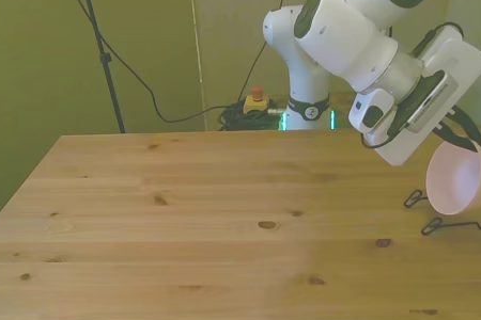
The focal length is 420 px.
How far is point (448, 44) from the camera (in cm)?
57.5
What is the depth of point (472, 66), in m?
0.585
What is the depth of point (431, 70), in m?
0.587
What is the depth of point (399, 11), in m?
0.574
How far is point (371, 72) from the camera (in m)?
0.566
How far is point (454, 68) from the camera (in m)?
0.587
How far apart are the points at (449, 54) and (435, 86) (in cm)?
4.6
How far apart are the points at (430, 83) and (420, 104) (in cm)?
3.0
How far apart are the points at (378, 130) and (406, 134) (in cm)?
4.6
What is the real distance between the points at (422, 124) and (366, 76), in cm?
12.0
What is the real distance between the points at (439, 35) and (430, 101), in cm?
9.1
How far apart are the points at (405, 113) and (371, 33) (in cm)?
13.1
